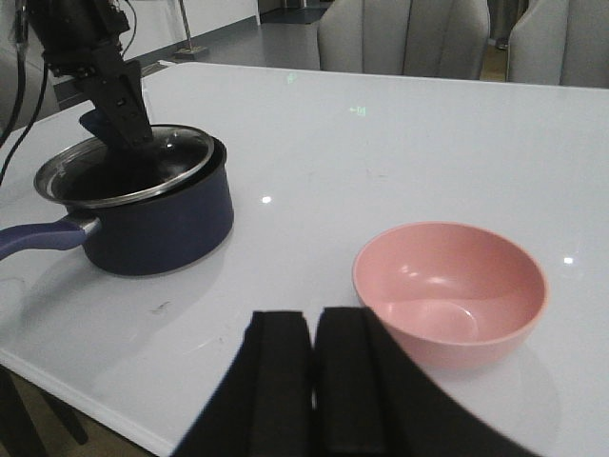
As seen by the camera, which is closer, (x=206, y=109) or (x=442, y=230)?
(x=442, y=230)

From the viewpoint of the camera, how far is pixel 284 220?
528mm

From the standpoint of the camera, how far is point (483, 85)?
0.879 m

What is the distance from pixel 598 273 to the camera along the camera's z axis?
0.420m

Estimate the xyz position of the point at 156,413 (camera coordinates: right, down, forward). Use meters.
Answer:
(-0.101, 0.137, 0.329)

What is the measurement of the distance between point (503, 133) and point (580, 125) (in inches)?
4.60

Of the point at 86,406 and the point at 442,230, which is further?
the point at 442,230

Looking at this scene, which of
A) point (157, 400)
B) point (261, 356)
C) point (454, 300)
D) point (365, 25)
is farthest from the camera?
point (365, 25)

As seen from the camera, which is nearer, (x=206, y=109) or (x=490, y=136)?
(x=490, y=136)

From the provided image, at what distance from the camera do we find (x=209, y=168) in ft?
1.558

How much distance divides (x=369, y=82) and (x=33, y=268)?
69.4 cm

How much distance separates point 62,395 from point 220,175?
22.5cm

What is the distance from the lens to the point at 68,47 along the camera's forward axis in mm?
358

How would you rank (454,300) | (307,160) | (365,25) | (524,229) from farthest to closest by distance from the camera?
(365,25), (307,160), (524,229), (454,300)

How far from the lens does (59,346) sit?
0.389 metres

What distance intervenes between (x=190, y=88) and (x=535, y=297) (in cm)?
83.5

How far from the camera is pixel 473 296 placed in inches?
14.91

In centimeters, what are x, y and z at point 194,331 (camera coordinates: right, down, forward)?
(-9.0, 9.6, 39.2)

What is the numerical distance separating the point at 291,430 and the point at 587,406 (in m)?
0.317

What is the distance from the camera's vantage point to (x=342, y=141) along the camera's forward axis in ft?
2.305

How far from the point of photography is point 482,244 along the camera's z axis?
0.378 m

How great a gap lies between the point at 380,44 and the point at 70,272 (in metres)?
1.178

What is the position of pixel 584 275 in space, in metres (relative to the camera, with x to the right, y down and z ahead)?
(0.250, 0.052, 0.418)
